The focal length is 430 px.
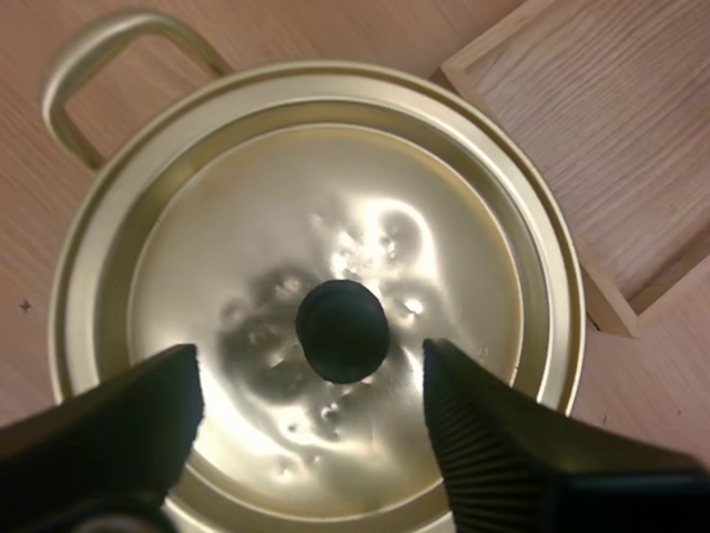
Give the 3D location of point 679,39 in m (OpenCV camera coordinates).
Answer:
(0.167, -0.119, 0.225)

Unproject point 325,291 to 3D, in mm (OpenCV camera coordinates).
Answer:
(-11, 7, 122)

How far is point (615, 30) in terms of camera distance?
0.721ft

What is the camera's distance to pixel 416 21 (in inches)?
8.38

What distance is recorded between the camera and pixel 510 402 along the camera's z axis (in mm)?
80

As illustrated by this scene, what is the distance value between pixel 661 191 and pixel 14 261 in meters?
0.32

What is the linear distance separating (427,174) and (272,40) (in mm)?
117

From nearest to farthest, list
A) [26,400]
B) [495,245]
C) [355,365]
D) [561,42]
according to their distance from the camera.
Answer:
[355,365]
[495,245]
[26,400]
[561,42]

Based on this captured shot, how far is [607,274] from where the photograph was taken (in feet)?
0.67

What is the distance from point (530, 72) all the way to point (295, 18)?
0.12m

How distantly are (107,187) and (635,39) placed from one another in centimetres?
25.4

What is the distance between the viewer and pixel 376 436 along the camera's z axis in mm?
136

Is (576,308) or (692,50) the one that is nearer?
(576,308)

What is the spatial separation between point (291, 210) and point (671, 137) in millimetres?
212

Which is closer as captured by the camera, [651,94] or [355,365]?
[355,365]

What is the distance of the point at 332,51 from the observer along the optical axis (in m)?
0.21

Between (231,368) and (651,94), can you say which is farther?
(651,94)

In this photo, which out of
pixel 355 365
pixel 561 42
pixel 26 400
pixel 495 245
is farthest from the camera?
pixel 561 42

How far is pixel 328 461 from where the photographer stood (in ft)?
0.44

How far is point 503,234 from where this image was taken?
0.483 feet

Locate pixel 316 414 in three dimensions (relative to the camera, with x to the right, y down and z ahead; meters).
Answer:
(-0.014, 0.046, 0.131)

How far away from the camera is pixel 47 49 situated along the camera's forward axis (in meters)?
0.19

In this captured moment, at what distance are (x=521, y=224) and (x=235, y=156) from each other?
9.6 cm
